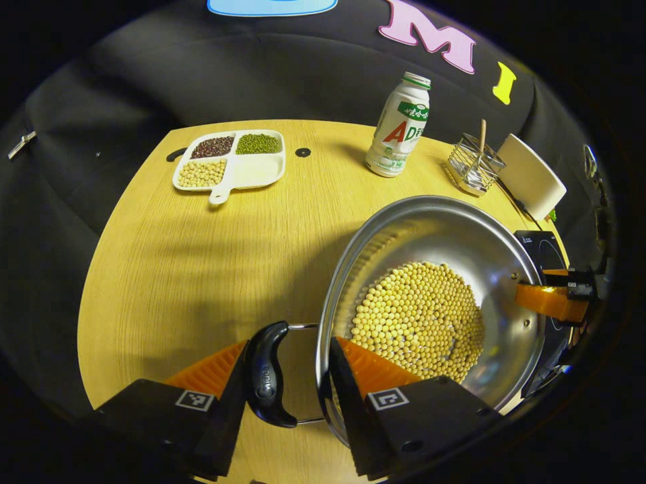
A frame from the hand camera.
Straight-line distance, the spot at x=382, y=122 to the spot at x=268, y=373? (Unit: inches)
13.4 in
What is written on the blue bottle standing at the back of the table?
The bottle is white rather than blue, and its label shows a large red letter A with green markings.
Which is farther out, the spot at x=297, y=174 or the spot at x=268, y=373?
the spot at x=297, y=174
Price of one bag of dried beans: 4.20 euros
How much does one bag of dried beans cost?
4.20 euros
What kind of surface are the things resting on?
They are on a light wood-coloured table with a dark backdrop behind it.
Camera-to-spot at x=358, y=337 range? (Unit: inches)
6.9 in
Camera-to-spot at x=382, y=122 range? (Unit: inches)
10.1 in
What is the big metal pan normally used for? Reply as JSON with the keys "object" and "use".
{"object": "metal pan", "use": "cooking food"}
